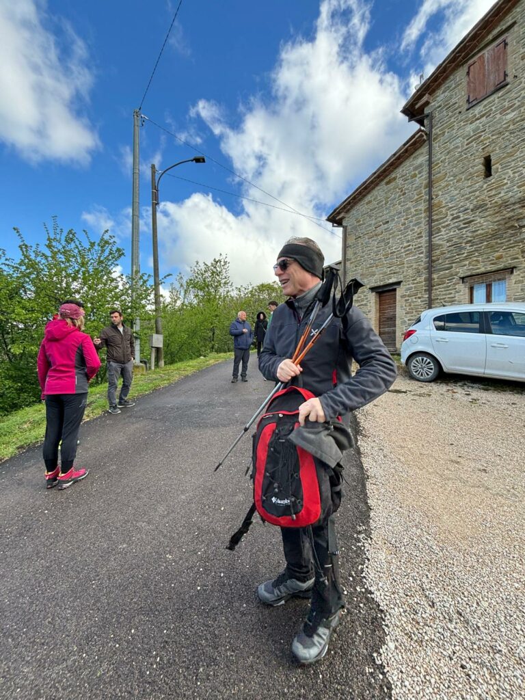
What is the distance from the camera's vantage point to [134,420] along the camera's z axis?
17.9 feet

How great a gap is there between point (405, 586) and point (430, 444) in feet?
8.80

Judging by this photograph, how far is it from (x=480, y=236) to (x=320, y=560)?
40.7 feet

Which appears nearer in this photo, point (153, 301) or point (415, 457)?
point (415, 457)

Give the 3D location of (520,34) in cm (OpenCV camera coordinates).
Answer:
(811, -991, 920)

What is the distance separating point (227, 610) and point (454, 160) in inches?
571

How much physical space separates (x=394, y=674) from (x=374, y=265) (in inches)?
561

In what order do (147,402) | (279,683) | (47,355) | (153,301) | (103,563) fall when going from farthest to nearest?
(153,301) > (147,402) > (47,355) > (103,563) > (279,683)

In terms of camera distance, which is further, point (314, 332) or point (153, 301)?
point (153, 301)

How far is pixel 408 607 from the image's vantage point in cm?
168

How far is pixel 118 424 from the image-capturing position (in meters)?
5.25

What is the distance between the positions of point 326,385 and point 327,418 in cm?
24

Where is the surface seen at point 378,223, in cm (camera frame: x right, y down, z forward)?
(538, -588, 1359)

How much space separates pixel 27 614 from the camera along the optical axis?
1750 mm

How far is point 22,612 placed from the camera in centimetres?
177

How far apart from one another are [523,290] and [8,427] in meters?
13.8

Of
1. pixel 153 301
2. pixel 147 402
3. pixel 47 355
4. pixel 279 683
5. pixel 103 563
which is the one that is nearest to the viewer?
pixel 279 683

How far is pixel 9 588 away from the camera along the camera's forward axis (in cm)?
194

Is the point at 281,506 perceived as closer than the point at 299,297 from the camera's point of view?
Yes

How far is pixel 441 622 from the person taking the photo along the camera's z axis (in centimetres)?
159

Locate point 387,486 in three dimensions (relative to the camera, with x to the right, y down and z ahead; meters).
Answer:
(1.30, 1.41, 3.04)

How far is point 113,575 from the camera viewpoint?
2.01 metres

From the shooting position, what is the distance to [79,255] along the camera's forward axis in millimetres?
10461
